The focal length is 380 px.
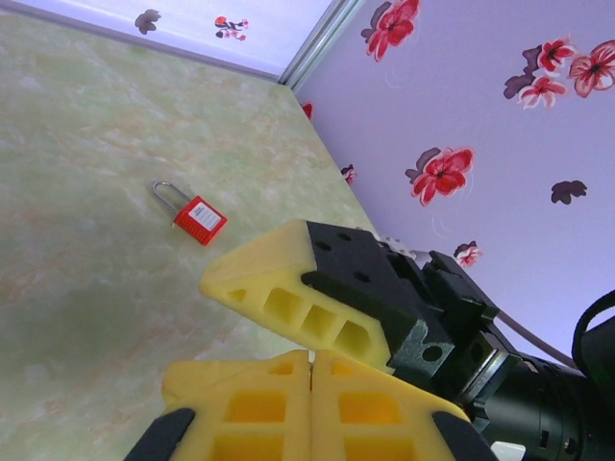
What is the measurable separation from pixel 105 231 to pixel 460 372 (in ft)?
1.129

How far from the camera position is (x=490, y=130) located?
1.879 ft

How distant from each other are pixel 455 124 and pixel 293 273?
58.4cm

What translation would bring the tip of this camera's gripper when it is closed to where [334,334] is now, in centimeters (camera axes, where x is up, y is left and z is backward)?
(-0.1, -0.7, -1.6)

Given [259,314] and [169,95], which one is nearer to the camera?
[259,314]

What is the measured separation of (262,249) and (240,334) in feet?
0.947

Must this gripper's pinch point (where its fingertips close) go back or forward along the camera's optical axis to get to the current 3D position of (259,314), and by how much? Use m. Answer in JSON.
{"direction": "forward", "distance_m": 0.020}

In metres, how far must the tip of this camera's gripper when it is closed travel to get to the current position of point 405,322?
0.028

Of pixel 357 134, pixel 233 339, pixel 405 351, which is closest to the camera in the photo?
pixel 405 351

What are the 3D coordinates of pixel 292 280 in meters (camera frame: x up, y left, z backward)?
(-0.015, 0.004, -0.109)

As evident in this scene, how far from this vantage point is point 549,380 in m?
0.152

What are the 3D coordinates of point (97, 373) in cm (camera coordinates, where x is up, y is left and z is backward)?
(-11.2, 16.4, -29.2)

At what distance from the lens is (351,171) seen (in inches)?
29.37

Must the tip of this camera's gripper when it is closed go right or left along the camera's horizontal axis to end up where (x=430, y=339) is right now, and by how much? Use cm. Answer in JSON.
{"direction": "right", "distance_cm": 3.4}

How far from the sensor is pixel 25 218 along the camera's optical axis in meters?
0.324

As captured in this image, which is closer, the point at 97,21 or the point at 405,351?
the point at 405,351

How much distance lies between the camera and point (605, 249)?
494 millimetres

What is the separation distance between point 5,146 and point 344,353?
0.393 metres

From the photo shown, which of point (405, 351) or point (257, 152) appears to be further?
point (257, 152)

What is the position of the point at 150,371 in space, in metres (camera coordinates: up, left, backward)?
(-0.119, 0.133, -0.316)

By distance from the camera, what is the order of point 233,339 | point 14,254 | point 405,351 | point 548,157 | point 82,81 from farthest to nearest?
point 548,157
point 82,81
point 233,339
point 14,254
point 405,351

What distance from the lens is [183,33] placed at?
609 mm

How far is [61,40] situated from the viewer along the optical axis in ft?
1.534

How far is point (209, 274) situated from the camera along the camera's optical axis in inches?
4.77

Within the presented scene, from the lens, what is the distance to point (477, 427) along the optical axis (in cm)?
12.1

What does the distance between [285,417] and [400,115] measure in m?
0.671

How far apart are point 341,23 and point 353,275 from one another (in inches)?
28.82
